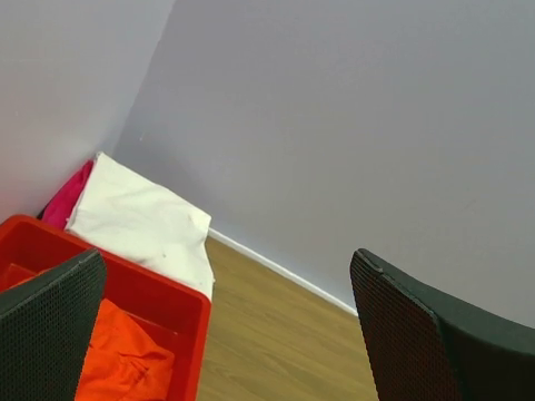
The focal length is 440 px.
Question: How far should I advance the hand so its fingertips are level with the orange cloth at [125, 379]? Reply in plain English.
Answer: Along the tool axis, the orange cloth at [125, 379] sits beyond the tool tip by 9.4 cm.

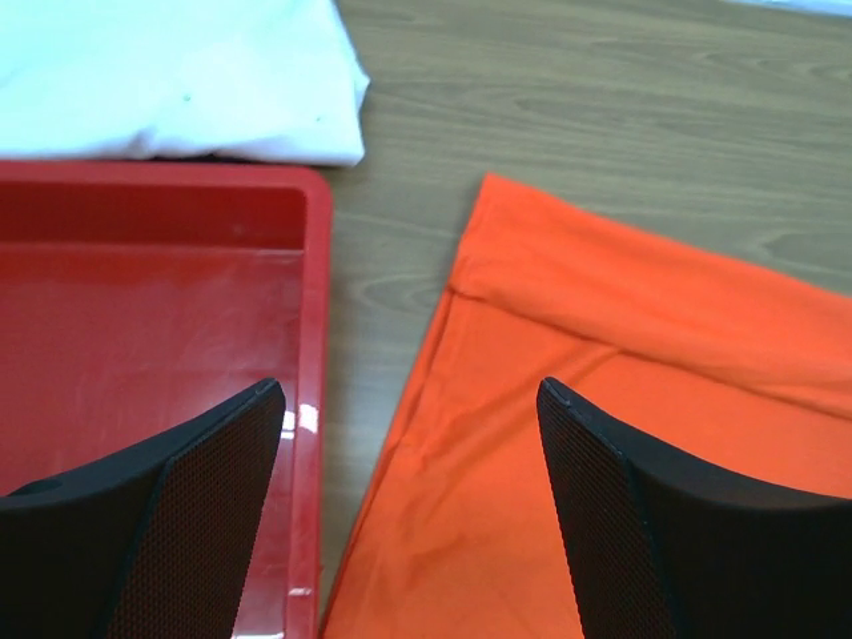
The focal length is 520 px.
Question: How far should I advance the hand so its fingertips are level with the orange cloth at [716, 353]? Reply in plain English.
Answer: Along the tool axis, the orange cloth at [716, 353] sits beyond the tool tip by 13.0 cm.

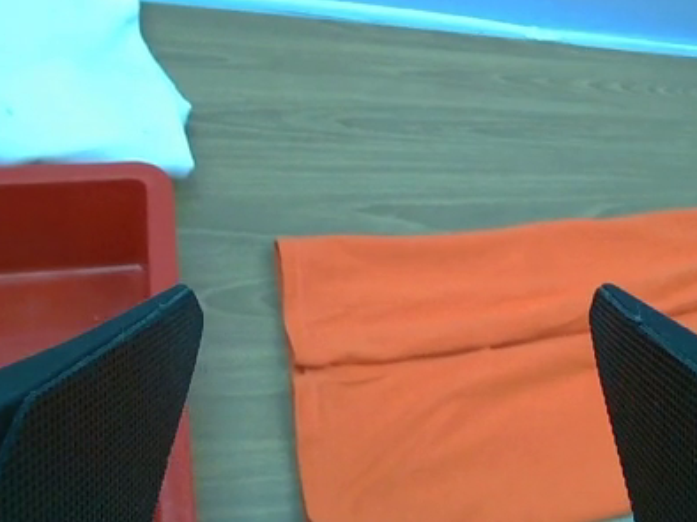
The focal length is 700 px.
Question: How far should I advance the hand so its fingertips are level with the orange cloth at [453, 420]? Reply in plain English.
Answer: Along the tool axis, the orange cloth at [453, 420] sits beyond the tool tip by 8.8 cm.

